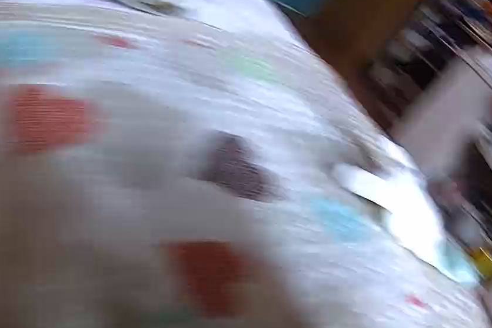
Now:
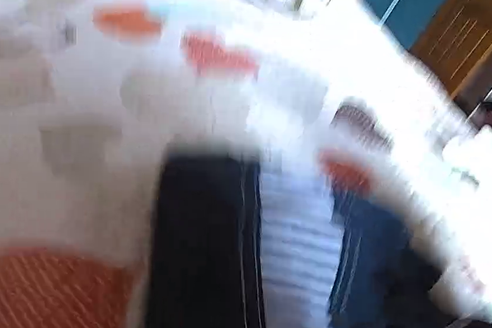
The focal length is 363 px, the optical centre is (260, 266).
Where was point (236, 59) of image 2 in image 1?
[72, 121]
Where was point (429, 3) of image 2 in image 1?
out of view
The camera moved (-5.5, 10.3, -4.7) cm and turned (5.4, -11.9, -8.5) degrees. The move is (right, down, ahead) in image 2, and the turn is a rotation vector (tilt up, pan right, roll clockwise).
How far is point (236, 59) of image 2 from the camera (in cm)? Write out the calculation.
Match in image 1: (72, 121)
Lens distortion: too large to triangulate
Depth ~ 32.7 cm
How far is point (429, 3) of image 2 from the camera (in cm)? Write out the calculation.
Match in image 1: out of view, so can't triangulate
Depth ~ 226.6 cm
